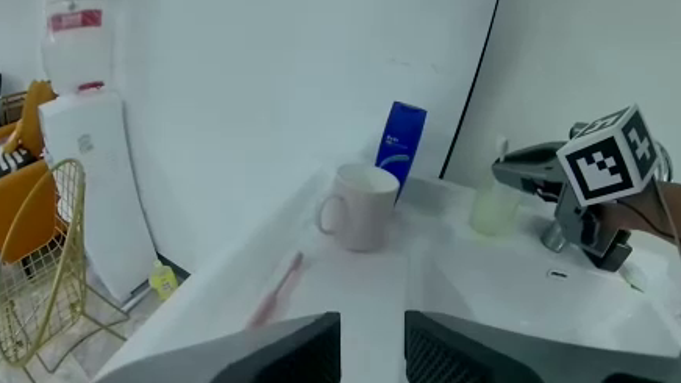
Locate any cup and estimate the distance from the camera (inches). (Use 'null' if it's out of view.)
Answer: x=492, y=208, 14.0 in
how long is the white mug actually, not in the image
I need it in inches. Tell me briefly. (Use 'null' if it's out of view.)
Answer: 4.7 in or so.
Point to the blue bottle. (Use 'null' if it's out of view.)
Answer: x=400, y=143
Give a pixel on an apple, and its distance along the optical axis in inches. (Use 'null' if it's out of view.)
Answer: null
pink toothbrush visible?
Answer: Yes
